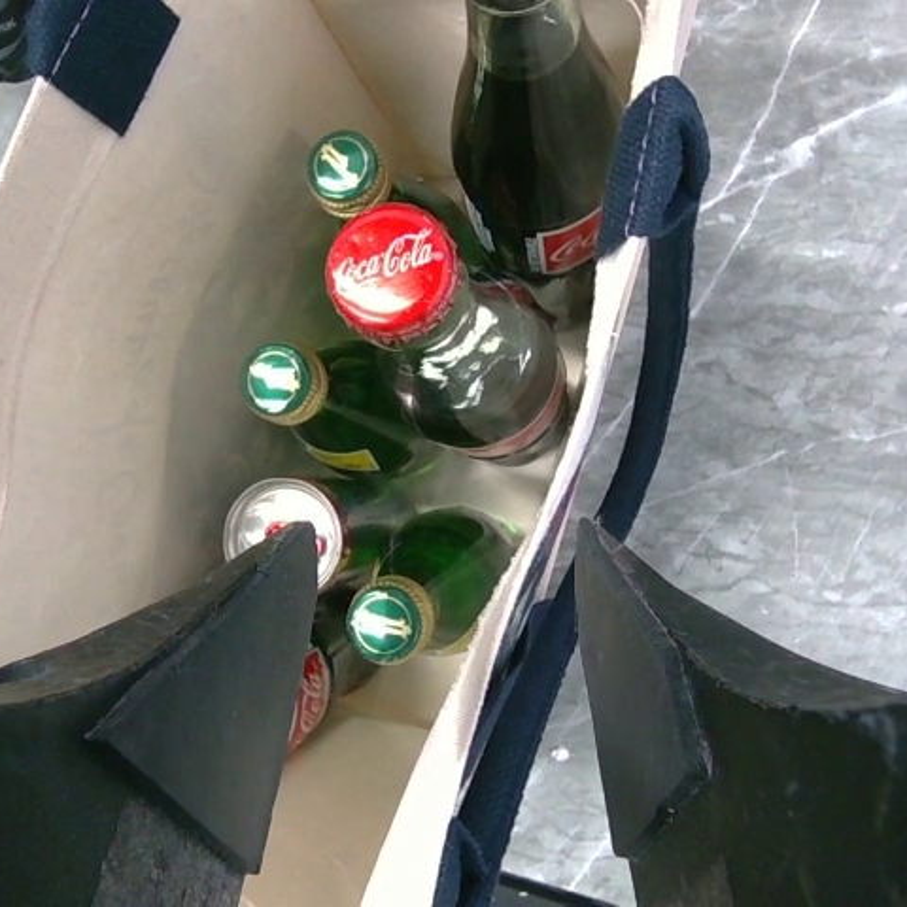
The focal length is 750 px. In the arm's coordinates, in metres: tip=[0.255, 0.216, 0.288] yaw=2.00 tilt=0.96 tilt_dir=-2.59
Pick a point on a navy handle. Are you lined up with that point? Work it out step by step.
Navy handle: pixel (662, 159)
Where the gripper would land, going straight down: (547, 515)
Gap right in the image ≈ 0.045 m
Gap up in the image ≈ 0.079 m
Image right, in the arm's axes = (cos(yaw), sin(yaw)) = (cos(2.00), sin(2.00)) = (-0.416, 0.909)
Image up, in the arm's axes = (-sin(yaw), cos(yaw)) = (-0.909, -0.416)
Move = gap right * image right + gap up * image up = 0.045 * (-0.416, 0.909) + 0.079 * (-0.909, -0.416) = (-0.091, 0.008) m
Goal = tip + move = (0.255, 0.216) + (-0.091, 0.008) = (0.164, 0.224) m
Length of the move = sqrt((-0.091)^2 + 0.008^2) = 0.091 m
Lined up (within 0.02 m)? 0.091 >= 0.02, so no
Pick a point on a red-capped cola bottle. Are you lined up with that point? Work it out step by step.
Red-capped cola bottle: pixel (480, 376)
Where the gripper would land, going straight down: (547, 515)
Gap right in the image ≈ -0.002 m
Gap up in the image ≈ 0.044 m
Image right, in the arm's axes = (cos(yaw), sin(yaw)) = (cos(2.00), sin(2.00)) = (-0.416, 0.909)
Image up, in the arm's axes = (-sin(yaw), cos(yaw)) = (-0.909, -0.416)
Move = gap right * image right + gap up * image up = -0.002 * (-0.416, 0.909) + 0.044 * (-0.909, -0.416) = (-0.039, -0.020) m
Goal = tip + move = (0.255, 0.216) + (-0.039, -0.020) = (0.216, 0.196) m
Length of the move = sqrt((-0.039)^2 + (-0.020)^2) = 0.044 m
Lined up (within 0.02 m)? 0.044 >= 0.02, so no
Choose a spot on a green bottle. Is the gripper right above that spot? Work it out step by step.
Green bottle: pixel (443, 565)
Where the gripper would land, going straight down: (547, 515)
Gap right in the image ≈ -0.032 m
Gap up in the image ≈ -0.018 m
Image right, in the arm's axes = (cos(yaw), sin(yaw)) = (cos(2.00), sin(2.00)) = (-0.416, 0.909)
Image up, in the arm's axes = (-sin(yaw), cos(yaw)) = (-0.909, -0.416)
Move = gap right * image right + gap up * image up = -0.032 * (-0.416, 0.909) + (-0.018) * (-0.909, -0.416) = (0.030, -0.022) m
Goal = tip + move = (0.255, 0.216) + (0.030, -0.022) = (0.285, 0.194) m
Length of the move = sqrt(0.030^2 + (-0.022)^2) = 0.037 m
Lined up (within 0.02 m)? 0.037 >= 0.02, so no
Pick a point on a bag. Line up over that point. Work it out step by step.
Bag: pixel (148, 246)
Where the gripper would land, going straight down: (547, 515)
Gap right in the image ≈ -0.119 m
Gap up in the image ≈ 0.094 m
Image right, in the arm's axes = (cos(yaw), sin(yaw)) = (cos(2.00), sin(2.00)) = (-0.416, 0.909)
Image up, in the arm's axes = (-sin(yaw), cos(yaw)) = (-0.909, -0.416)
Move = gap right * image right + gap up * image up = -0.119 * (-0.416, 0.909) + 0.094 * (-0.909, -0.416) = (-0.036, -0.147) m
Goal = tip + move = (0.255, 0.216) + (-0.036, -0.147) = (0.219, 0.069) m
Length of the move = sqrt((-0.036)^2 + (-0.147)^2) = 0.151 m
Lined up to begin with (within 0.02 m)? 0.151 >= 0.02, so no
